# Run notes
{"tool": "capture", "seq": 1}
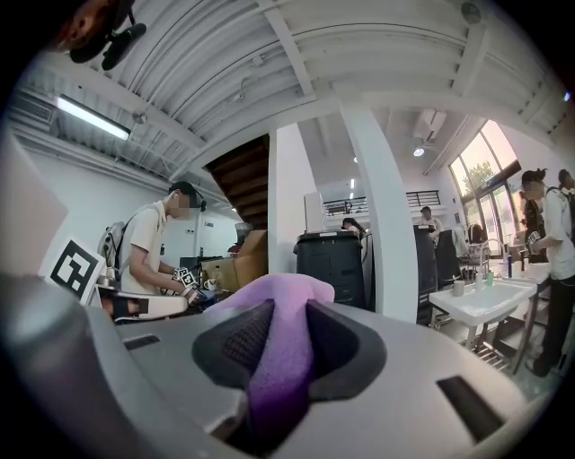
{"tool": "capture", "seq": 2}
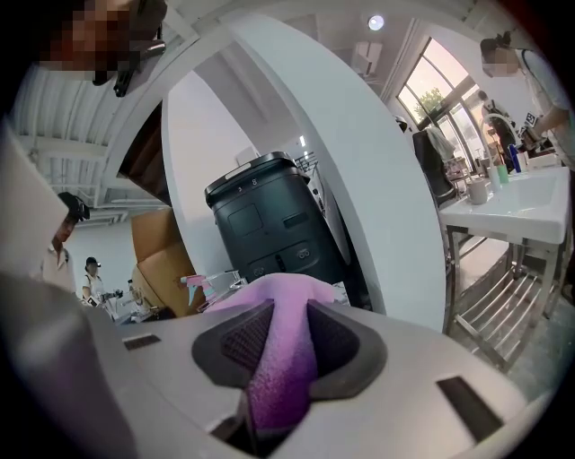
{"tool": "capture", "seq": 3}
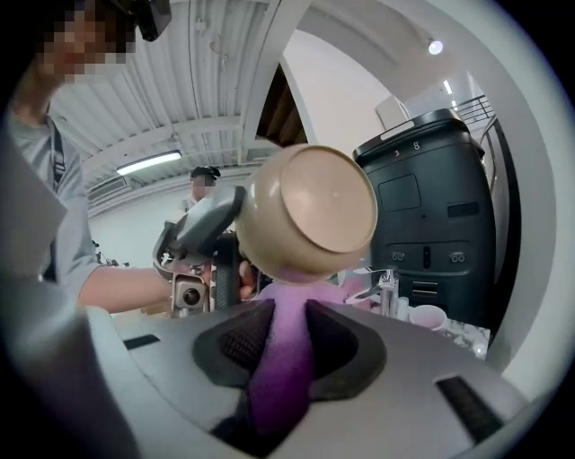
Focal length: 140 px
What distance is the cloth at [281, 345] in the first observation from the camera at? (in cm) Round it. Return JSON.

{"result_cm": 9}

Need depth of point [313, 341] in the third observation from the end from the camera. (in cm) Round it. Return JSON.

{"result_cm": 9}

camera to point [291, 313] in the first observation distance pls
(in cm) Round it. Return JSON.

{"result_cm": 10}

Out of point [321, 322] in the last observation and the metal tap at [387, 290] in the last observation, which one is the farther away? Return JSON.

{"result": "metal tap at [387, 290] in the last observation"}

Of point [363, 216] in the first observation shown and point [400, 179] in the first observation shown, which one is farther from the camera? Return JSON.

{"result": "point [363, 216] in the first observation shown"}

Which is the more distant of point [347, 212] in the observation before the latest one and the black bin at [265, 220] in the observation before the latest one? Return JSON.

{"result": "black bin at [265, 220] in the observation before the latest one"}

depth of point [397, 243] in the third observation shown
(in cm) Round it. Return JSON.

{"result_cm": 46}

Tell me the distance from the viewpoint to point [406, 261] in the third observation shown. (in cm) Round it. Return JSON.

{"result_cm": 43}

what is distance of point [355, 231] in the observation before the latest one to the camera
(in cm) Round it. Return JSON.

{"result_cm": 38}

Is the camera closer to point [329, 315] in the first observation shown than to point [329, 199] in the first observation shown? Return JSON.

{"result": true}

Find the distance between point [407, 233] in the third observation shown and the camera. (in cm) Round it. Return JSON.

{"result_cm": 42}

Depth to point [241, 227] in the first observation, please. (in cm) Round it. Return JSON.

{"result_cm": 247}

